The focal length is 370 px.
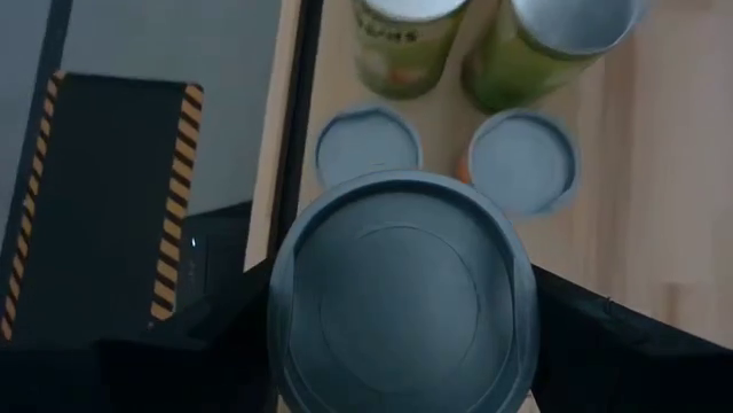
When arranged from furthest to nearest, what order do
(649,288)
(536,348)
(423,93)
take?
(649,288) > (423,93) > (536,348)

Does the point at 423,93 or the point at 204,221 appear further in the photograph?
the point at 204,221

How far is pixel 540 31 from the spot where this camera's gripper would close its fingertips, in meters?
0.144

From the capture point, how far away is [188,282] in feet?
2.141

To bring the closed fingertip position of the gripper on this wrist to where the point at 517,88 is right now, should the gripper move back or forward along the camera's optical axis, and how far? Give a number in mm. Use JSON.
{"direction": "forward", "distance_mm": 115}

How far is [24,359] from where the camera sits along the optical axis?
34 mm

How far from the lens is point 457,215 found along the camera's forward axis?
0.291 ft

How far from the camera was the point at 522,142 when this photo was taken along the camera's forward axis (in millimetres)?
215

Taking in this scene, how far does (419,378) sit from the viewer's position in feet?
0.279

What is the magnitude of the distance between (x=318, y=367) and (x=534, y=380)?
49 millimetres

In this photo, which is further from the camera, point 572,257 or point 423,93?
point 572,257

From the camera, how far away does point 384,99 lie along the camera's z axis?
0.272 m

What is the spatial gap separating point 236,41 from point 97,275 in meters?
0.874

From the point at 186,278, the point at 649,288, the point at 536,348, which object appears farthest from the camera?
the point at 186,278

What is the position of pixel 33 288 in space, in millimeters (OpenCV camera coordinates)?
(-1046, 245, 1145)

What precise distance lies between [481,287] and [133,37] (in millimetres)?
1550

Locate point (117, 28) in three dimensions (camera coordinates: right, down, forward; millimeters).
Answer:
(-861, -621, 1255)

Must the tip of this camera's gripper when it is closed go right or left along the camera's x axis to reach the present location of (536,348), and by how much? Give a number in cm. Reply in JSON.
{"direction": "right", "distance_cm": 2.7}

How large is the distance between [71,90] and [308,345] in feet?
5.086

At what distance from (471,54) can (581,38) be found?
86 millimetres

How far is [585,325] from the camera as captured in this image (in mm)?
68

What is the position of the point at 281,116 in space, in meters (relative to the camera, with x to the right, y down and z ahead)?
(-0.070, -0.074, 0.295)

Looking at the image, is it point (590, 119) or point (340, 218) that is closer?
point (340, 218)

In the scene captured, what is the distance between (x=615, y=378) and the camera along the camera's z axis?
6.2 cm

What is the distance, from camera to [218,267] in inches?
25.45

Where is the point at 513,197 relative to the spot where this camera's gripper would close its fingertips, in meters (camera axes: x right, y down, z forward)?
(0.072, -0.026, 0.100)

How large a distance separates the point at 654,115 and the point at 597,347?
339mm
